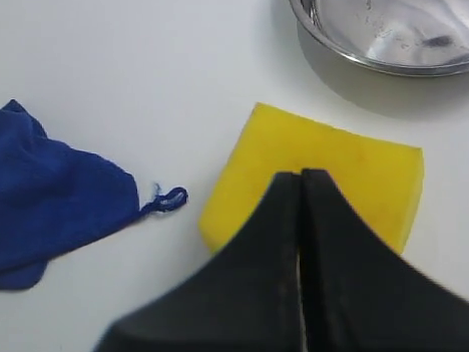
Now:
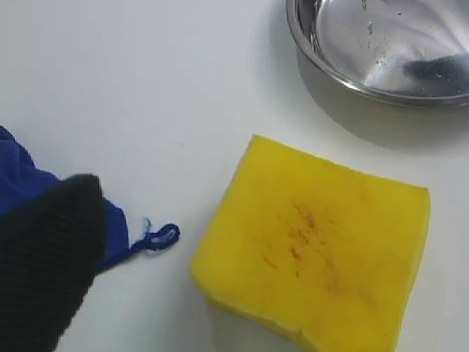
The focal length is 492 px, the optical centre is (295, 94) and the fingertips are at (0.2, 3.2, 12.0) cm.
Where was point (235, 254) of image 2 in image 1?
[240, 209]
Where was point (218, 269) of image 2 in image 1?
[225, 222]
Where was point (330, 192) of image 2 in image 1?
[329, 153]
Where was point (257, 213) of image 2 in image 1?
[260, 173]
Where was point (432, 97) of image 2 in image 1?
[427, 66]
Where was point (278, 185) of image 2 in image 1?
[280, 147]
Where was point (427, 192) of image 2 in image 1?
[420, 151]
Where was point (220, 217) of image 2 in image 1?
[226, 176]
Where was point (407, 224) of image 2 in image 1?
[401, 180]
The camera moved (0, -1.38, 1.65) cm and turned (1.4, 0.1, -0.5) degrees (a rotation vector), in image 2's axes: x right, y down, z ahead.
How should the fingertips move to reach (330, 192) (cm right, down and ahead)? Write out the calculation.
In image 1: (329, 153)
Lens distortion: small
With the camera's turn undone = (329, 153) rotated by (-1.4, -0.1, 0.5) degrees = (328, 166)
Shift in y = 166 - 192 = -26 px
Pixels from centre = 166 - 94 = 72 px
Depth = (focal length · move down - pixels from centre · move ahead) / shift = (492 · (-1.38) - 72 · 1.65) / (-26) = (-678.96 - 118.8) / (-26) = -797.76 / (-26) = 30.7 cm
Right of the camera = (x - centre x) · depth / focal length = (330 - 295) · 30.7 / 492 = 2.2 cm
Down from the camera = (y - centre y) · depth / focal length = (192 - 94) · 30.7 / 492 = 6.1 cm
Offset = (right, down, depth) - fingertips = (2.2, 6.1, 30.7) - (0.2, 3.2, 12.0) = (2.0, 2.9, 18.7) cm
Between the fingers? no
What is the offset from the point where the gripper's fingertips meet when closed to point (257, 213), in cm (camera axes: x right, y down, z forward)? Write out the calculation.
In image 1: (260, 173)
Lens distortion: small
With the camera's turn undone = (260, 173) rotated by (-1.4, -0.1, 0.5) degrees = (258, 185)
Shift in y = 185 - 213 = -28 px
Pixels from centre = 185 - 94 = 91 px
Depth = (focal length · move down - pixels from centre · move ahead) / shift = (492 · (-1.38) - 91 · 1.65) / (-28) = (-678.96 - 150.15) / (-28) = -829.11 / (-28) = 29.6 cm
Right of the camera = (x - centre x) · depth / focal length = (257 - 295) · 29.6 / 492 = -2.3 cm
Down from the camera = (y - centre y) · depth / focal length = (213 - 94) · 29.6 / 492 = 7.2 cm
Offset = (right, down, depth) - fingertips = (-2.3, 7.2, 29.6) - (0.2, 3.2, 12.0) = (-2.5, 4.0, 17.6) cm
Between the fingers? no
